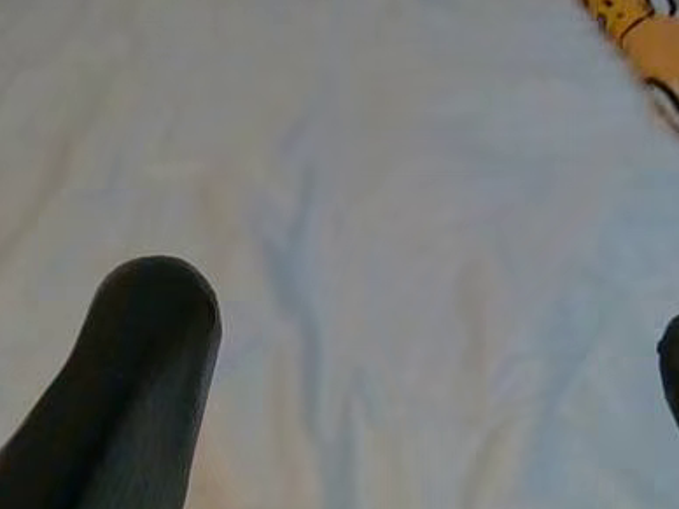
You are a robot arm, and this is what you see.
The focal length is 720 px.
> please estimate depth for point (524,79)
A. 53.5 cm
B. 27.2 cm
A.
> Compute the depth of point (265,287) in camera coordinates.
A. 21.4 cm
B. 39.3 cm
B.
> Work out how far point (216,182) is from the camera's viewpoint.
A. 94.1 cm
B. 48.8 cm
B.
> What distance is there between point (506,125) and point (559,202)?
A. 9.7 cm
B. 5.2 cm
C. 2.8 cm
A.
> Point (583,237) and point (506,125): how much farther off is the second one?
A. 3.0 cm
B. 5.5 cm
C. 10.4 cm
C.
